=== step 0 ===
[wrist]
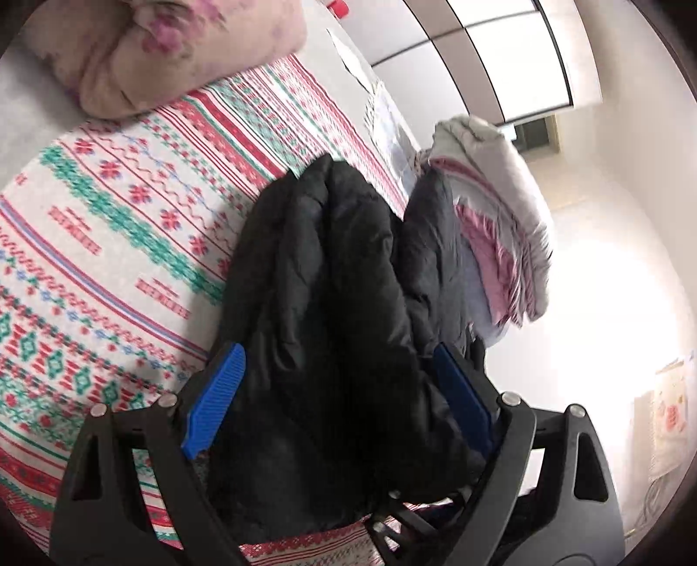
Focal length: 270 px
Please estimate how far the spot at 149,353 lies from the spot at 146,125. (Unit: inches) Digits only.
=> 6.9
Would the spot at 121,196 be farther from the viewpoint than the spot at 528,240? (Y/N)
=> N
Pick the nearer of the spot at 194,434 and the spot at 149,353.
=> spot at 194,434
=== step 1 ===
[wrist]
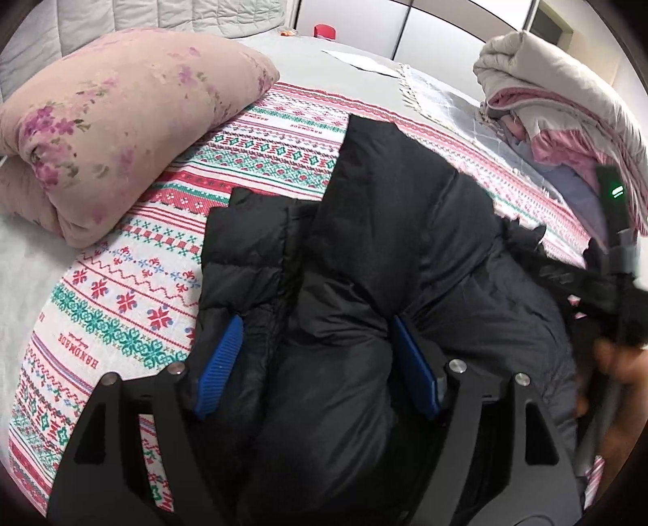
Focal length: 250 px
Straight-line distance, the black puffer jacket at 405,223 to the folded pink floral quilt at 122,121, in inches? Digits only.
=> 8.3
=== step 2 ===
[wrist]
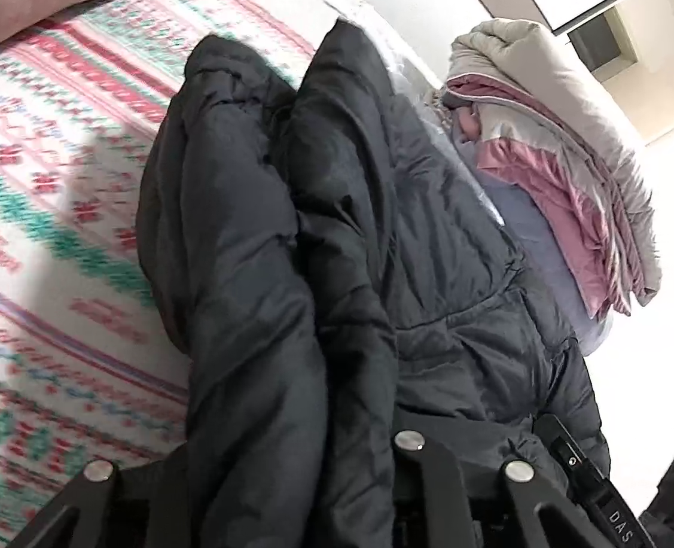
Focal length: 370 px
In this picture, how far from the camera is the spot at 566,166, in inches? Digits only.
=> 24.1
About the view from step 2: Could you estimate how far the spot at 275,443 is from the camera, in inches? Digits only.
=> 2.6
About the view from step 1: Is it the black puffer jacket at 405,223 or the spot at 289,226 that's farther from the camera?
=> spot at 289,226
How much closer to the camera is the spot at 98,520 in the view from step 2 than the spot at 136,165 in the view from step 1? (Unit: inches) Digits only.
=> 4.1
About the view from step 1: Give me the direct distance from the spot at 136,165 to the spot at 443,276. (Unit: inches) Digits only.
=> 9.1
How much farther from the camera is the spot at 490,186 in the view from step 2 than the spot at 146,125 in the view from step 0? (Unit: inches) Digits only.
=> 22.4
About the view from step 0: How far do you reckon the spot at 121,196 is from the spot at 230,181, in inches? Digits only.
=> 4.0
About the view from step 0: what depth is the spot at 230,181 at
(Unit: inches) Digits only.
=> 8.4
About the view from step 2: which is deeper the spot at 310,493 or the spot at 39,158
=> spot at 39,158
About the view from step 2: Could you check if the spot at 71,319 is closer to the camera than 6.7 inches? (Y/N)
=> Y
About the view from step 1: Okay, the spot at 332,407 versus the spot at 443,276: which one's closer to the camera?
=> spot at 332,407
